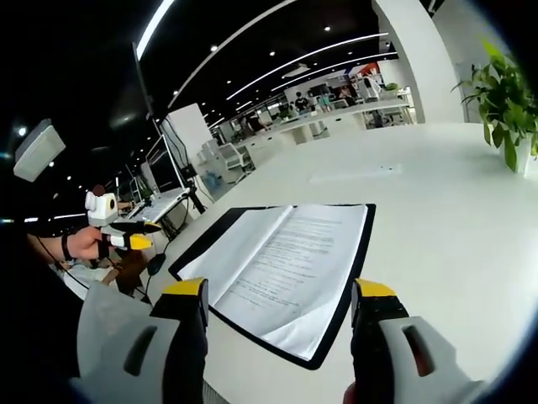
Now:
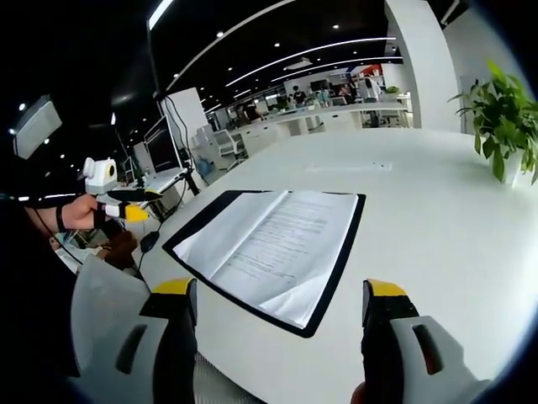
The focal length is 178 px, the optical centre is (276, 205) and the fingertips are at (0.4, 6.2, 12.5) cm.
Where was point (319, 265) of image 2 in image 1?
[326, 290]
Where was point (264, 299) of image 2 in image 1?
[268, 330]
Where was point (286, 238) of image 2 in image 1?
[291, 261]
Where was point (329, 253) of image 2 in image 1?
[337, 276]
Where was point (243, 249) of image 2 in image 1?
[246, 274]
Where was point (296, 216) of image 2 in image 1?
[301, 235]
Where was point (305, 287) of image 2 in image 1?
[311, 317]
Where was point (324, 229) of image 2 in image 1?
[331, 248]
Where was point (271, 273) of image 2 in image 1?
[275, 301]
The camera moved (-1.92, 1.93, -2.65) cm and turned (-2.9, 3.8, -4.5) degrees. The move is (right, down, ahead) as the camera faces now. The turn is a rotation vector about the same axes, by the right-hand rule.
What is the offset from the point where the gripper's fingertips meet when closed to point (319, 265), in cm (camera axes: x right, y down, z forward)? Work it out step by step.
Match in image 1: (326, 290)
Lens distortion: too large to triangulate
Estimated depth ≈ 24.6 cm
Right of the camera ≈ 6.3 cm
Down from the camera ≈ 8.7 cm
Offset = (right, down, depth) − fingertips = (6.3, 8.7, 24.6) − (0.4, 6.2, 12.5) = (5.9, 2.5, 12.1) cm
Between the fingers? no
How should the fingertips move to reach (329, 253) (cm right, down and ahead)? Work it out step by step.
Match in image 1: (337, 276)
Lens distortion: too large to triangulate
Estimated depth ≈ 26.0 cm
Right of the camera ≈ 8.1 cm
Down from the camera ≈ 7.4 cm
Offset = (right, down, depth) − fingertips = (8.1, 7.4, 26.0) − (0.4, 6.2, 12.5) = (7.7, 1.2, 13.5) cm
Between the fingers? no
